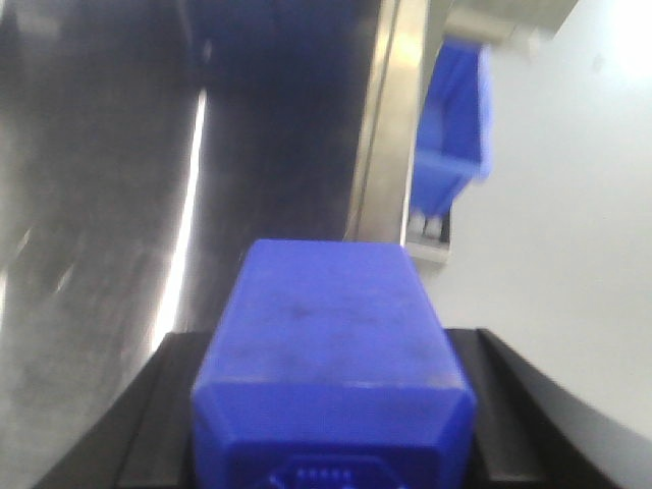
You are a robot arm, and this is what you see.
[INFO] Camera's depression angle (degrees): 60
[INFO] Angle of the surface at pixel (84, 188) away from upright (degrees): 90
